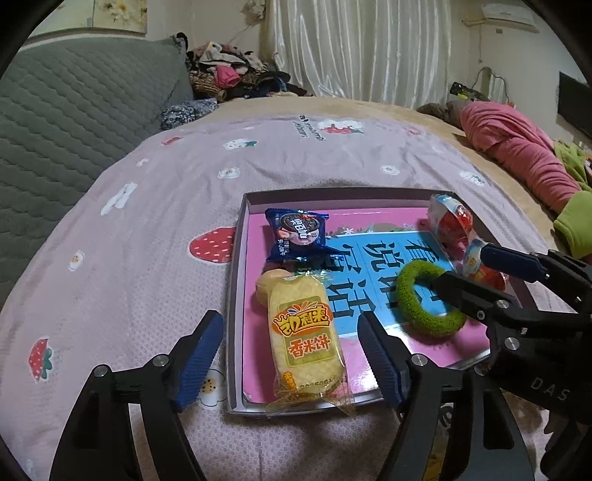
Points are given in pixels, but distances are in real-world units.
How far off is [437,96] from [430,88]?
14.1 cm

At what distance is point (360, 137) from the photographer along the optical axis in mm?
484

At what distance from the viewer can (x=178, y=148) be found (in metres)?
0.46

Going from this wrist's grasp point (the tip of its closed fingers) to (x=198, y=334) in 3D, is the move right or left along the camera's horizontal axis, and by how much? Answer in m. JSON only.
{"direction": "left", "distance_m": 0.040}

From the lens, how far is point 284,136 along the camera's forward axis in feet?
1.56

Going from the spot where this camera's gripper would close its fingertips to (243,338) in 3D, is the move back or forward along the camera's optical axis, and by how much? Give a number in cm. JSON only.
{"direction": "forward", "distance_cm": 3.5}

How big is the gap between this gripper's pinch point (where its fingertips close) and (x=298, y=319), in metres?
0.006

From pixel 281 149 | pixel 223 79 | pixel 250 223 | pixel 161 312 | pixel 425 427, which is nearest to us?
pixel 425 427

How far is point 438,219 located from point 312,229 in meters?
0.15

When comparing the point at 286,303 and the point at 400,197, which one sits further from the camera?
the point at 400,197

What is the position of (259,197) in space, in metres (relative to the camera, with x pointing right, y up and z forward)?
(-0.039, 0.066, 0.262)

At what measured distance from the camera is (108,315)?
166 millimetres

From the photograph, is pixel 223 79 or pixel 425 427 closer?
pixel 425 427

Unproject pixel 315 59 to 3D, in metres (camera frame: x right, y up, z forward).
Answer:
(0.224, 1.865, 1.598)

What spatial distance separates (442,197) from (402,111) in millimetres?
1158

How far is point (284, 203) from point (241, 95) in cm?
148.3

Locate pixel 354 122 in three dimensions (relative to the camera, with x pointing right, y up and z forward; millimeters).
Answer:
(191, 405, 606)

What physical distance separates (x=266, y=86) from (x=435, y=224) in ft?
5.49

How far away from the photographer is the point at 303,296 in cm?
14.1

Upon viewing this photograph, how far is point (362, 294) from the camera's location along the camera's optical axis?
0.20m

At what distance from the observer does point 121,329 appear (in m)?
0.16

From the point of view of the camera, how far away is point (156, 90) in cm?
70.9

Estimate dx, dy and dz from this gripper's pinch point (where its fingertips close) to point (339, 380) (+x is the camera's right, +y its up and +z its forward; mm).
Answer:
(26, -34, -22)

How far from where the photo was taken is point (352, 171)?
0.34 metres

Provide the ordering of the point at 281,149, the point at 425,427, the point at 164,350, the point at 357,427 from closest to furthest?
the point at 425,427 < the point at 357,427 < the point at 164,350 < the point at 281,149

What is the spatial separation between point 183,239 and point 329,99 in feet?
4.14

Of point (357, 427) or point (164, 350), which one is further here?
point (164, 350)
